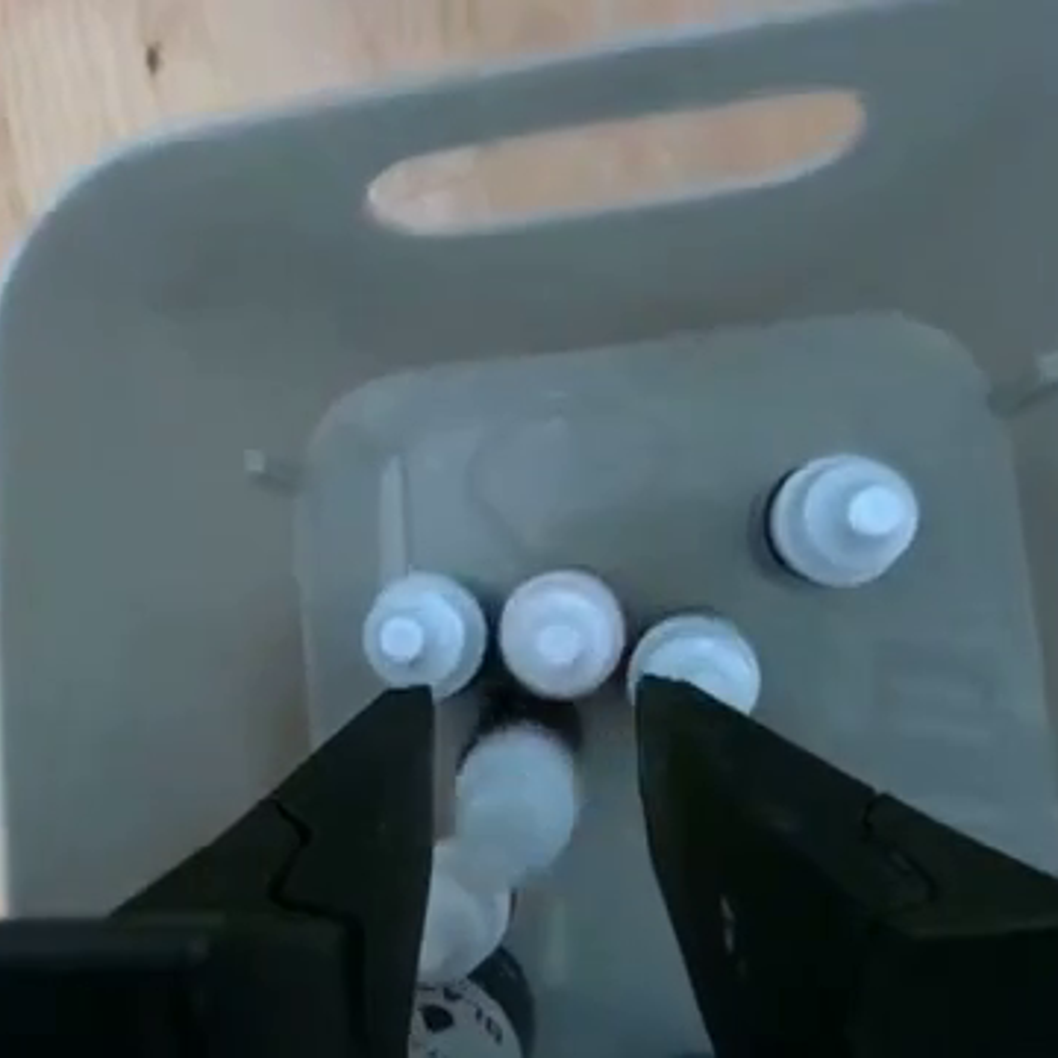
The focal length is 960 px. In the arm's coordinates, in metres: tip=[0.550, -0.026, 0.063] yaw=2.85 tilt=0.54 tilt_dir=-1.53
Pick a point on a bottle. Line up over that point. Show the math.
Bottle: at (518, 792)
Spot straight below the gripper: (549, 701)
Offset right in the picture ~ -0.005 m
Offset up in the picture ~ -0.013 m
Picture right, in the arm's axes = (cos(yaw), sin(yaw)) = (cos(2.85), sin(2.85)) = (-0.958, 0.287)
Picture up, in the arm's axes = (-sin(yaw), cos(yaw)) = (-0.287, -0.958)
Move = offset right * picture right + offset up * picture up = -0.005 * (-0.958, 0.287) + (-0.013) * (-0.287, -0.958) = (0.009, 0.011) m
New position = tip + move = (0.550, -0.026) + (0.009, 0.011) = (0.559, -0.015) m
Length of the move = sqrt(0.009**2 + 0.011**2) = 0.014 m
Lined up already (within 0.02 m)? 0.014 < 0.02, so yes
